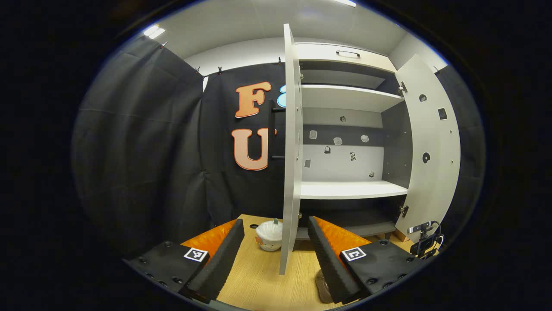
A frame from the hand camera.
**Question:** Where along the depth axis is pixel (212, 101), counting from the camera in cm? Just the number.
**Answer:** 109.8

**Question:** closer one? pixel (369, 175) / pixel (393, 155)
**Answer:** pixel (393, 155)

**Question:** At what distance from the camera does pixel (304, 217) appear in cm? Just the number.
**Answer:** 62.1

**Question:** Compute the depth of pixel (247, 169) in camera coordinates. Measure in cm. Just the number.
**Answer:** 104.5

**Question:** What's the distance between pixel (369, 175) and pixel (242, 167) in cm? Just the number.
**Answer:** 88.3

